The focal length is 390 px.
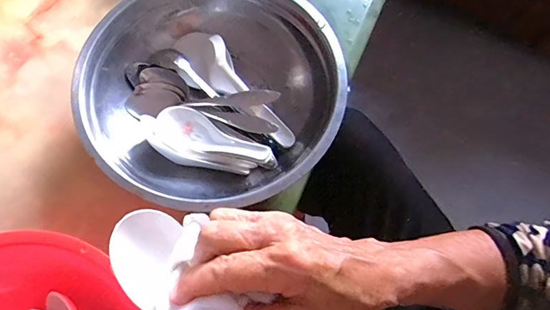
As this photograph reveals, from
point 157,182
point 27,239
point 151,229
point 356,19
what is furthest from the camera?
point 356,19

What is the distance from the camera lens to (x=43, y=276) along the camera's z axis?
31.8cm

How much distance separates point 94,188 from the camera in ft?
1.295

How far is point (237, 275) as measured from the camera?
22.1cm

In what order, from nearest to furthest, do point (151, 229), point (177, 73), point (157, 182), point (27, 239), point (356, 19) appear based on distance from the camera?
point (151, 229)
point (27, 239)
point (157, 182)
point (177, 73)
point (356, 19)

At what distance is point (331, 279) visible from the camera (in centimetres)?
22.7

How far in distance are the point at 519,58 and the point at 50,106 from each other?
1246 mm

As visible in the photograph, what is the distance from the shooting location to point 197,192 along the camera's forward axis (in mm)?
376

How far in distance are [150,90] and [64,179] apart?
13.1 cm

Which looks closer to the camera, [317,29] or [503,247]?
[503,247]

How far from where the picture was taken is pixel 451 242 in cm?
31.0

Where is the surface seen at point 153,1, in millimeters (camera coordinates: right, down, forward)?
(-137, -172, 419)

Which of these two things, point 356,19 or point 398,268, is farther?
point 356,19

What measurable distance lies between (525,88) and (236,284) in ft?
4.457

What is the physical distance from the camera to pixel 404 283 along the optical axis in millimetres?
257

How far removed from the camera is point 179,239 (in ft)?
0.857

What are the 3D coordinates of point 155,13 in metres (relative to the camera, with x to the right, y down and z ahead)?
(-0.135, -0.160, 0.424)

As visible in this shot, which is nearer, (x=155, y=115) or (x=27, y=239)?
(x=27, y=239)

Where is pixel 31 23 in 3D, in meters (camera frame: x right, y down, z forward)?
(-0.312, -0.168, 0.461)

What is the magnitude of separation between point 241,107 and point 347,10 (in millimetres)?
201

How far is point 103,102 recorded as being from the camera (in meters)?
0.390

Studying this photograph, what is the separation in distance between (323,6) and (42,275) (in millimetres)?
432

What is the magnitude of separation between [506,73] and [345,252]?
123.0cm
